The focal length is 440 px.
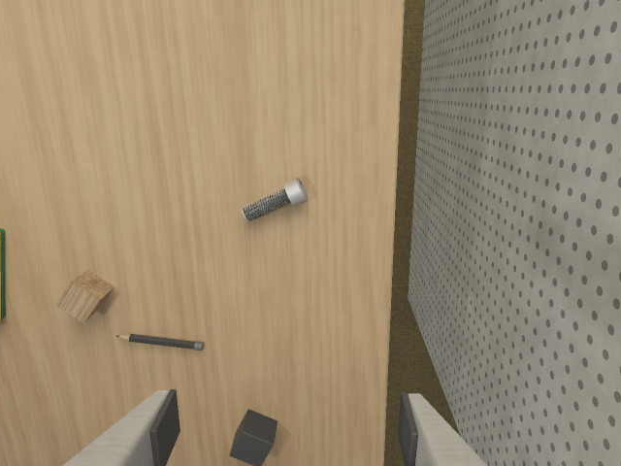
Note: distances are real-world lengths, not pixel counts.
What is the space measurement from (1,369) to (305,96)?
1.500ft

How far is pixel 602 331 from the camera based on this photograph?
0.41 meters

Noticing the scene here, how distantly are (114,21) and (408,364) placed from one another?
55.03 inches

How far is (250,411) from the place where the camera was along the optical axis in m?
0.51

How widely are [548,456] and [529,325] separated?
15.3 cm

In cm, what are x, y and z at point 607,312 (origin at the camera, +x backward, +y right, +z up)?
(-40.5, 27.7, -7.4)

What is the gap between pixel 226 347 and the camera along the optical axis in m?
0.49

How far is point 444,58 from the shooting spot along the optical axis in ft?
3.21

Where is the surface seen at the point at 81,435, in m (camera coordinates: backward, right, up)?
(-0.536, -0.274, -0.242)

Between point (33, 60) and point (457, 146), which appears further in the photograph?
point (457, 146)

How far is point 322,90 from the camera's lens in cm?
40.5

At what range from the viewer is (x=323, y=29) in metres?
0.39

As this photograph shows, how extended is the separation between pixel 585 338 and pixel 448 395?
570 millimetres

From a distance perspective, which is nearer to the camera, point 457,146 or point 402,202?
point 457,146

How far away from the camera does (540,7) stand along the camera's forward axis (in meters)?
0.53

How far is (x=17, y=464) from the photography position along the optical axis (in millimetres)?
553

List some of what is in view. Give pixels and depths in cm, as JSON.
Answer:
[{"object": "block", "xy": [253, 438], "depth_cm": 48.2}, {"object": "pencil", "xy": [163, 341], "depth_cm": 48.3}, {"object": "cube", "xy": [84, 296], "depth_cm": 44.2}, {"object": "bolt", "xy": [277, 200], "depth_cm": 41.9}]
